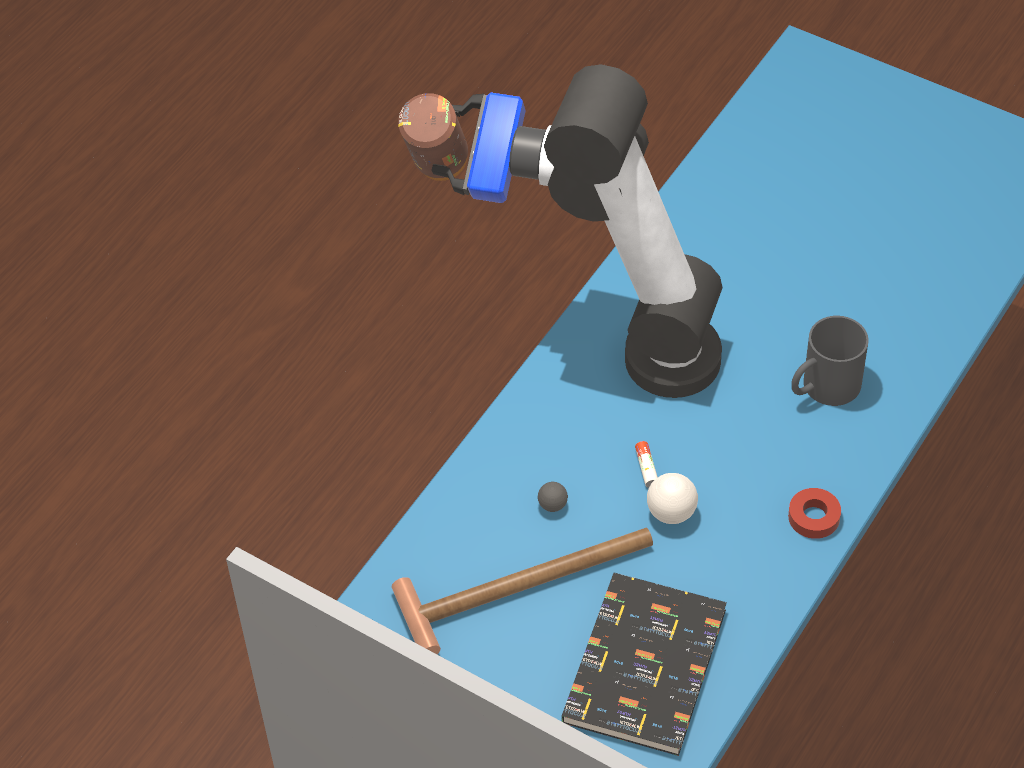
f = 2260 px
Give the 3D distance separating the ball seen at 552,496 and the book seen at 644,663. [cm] approximately 27 cm
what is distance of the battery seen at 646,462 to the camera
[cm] approximately 301 cm
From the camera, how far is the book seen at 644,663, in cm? approximately 282 cm
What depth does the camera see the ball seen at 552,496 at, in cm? approximately 296 cm
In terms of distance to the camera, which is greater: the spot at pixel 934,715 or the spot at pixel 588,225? the spot at pixel 588,225
